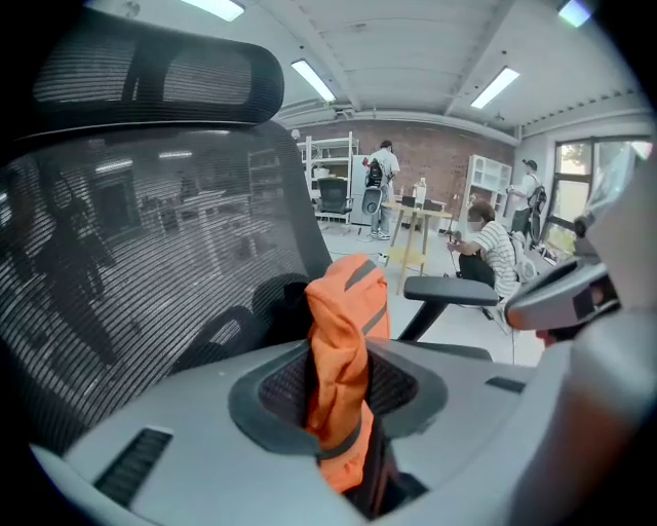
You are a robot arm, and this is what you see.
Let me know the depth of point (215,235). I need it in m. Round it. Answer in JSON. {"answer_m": 0.16}
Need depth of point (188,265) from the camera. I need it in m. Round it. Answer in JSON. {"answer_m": 0.13}
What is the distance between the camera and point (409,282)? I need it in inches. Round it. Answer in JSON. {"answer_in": 14}
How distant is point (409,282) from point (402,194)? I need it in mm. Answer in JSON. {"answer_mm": 3815}
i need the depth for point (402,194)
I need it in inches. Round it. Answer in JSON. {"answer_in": 135}
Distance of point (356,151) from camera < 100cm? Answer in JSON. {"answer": false}
